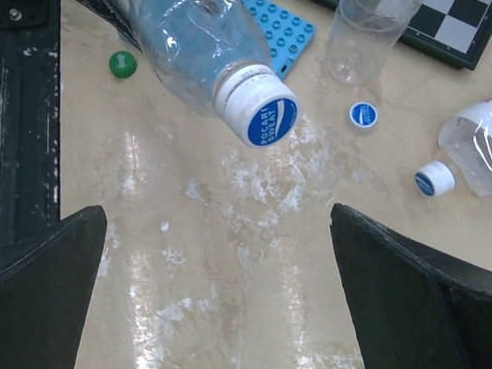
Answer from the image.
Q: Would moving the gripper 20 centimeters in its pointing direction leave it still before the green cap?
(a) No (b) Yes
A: (b)
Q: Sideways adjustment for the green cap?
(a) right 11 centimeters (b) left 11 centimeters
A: (b)
